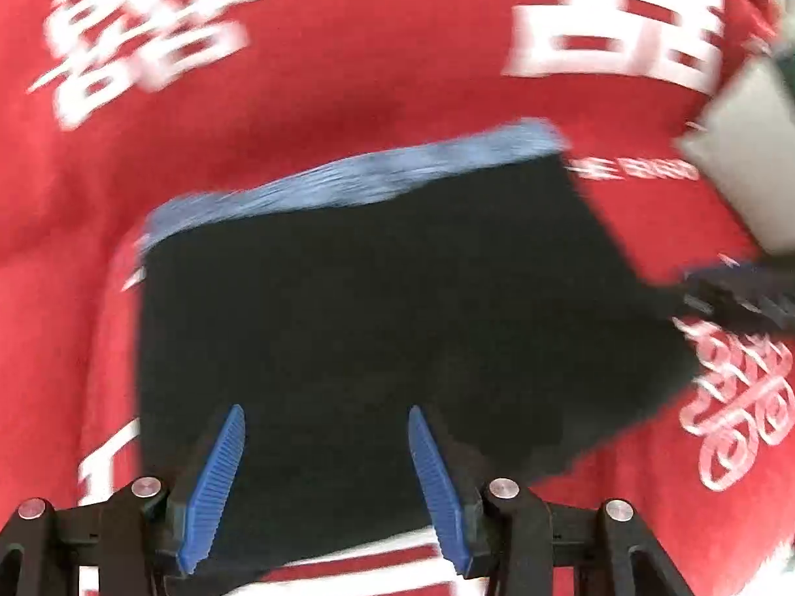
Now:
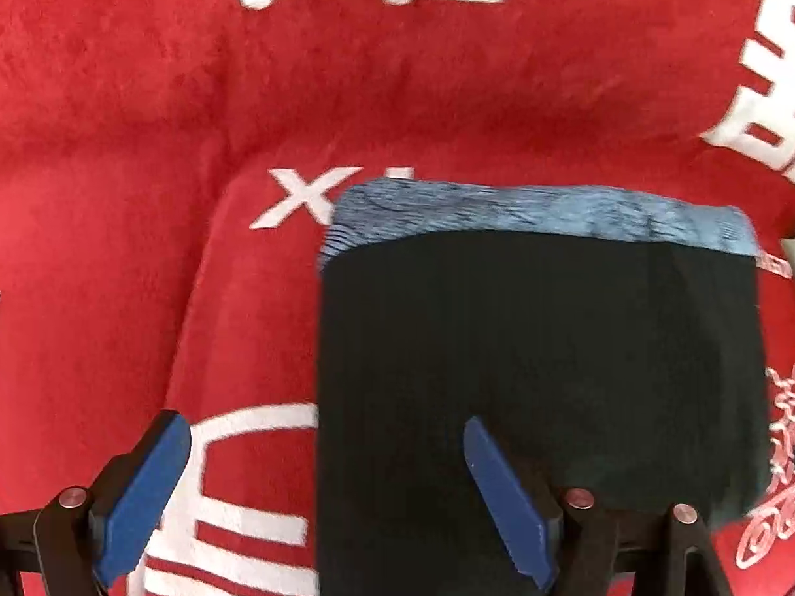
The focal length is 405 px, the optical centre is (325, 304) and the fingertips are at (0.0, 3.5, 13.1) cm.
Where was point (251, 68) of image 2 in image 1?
[85, 172]
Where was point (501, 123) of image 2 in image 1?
[298, 139]
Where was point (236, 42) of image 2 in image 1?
[69, 156]
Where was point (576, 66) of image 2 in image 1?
[335, 66]
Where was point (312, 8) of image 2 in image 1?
[106, 116]
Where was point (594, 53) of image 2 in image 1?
[347, 48]
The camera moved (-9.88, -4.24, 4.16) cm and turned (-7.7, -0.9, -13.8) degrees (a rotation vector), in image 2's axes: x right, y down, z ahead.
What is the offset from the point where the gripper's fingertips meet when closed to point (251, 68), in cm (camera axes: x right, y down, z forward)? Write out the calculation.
Same point in image 1: (85, 172)
Lens distortion: too large to triangulate
Depth by eye ≈ 20.2 cm
Right of the camera ≈ -4.3 cm
Down from the camera ≈ -13.7 cm
Offset = (right, down, depth) - fingertips = (-4.3, -13.7, 20.2) - (0.0, 3.5, 13.1) = (-4.3, -17.2, 7.1) cm
Between the fingers? no
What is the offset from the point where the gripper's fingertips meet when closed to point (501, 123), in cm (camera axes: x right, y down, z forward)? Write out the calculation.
Same point in image 1: (298, 139)
Lens distortion: too large to triangulate
Depth by eye ≈ 23.1 cm
Right of the camera ≈ 11.7 cm
Down from the camera ≈ -12.0 cm
Offset = (right, down, depth) - fingertips = (11.7, -12.0, 23.1) - (0.0, 3.5, 13.1) = (11.7, -15.5, 10.0) cm
Between the fingers? no
